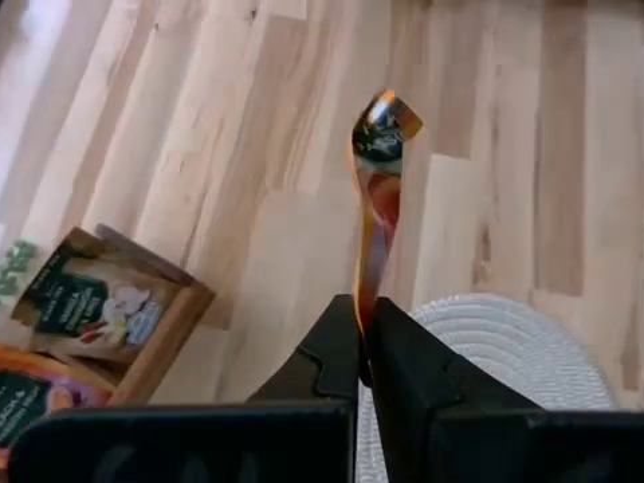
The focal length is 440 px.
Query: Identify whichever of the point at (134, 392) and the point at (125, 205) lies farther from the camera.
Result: The point at (125, 205)
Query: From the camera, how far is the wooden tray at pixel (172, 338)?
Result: Around 11.6 in
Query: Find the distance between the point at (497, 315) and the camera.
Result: Around 12.7 in
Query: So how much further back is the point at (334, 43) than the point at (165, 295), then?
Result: Around 4.3 in
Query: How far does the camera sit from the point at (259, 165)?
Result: Around 14.2 in
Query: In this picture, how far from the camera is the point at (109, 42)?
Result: Around 15.5 in
